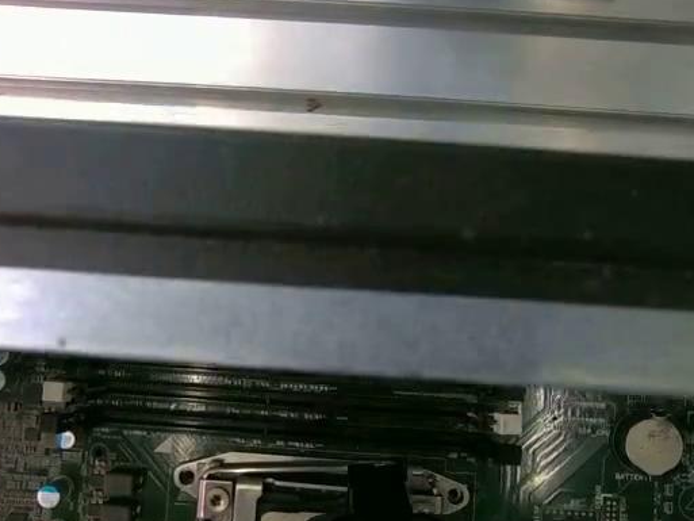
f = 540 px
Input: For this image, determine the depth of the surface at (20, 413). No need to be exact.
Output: 19 centimetres
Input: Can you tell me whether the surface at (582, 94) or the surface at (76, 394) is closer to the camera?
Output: The surface at (76, 394)
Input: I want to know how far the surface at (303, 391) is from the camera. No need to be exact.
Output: 19 centimetres
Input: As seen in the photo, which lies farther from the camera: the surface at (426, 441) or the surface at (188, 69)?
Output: The surface at (188, 69)
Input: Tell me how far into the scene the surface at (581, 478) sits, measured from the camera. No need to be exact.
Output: 18 centimetres
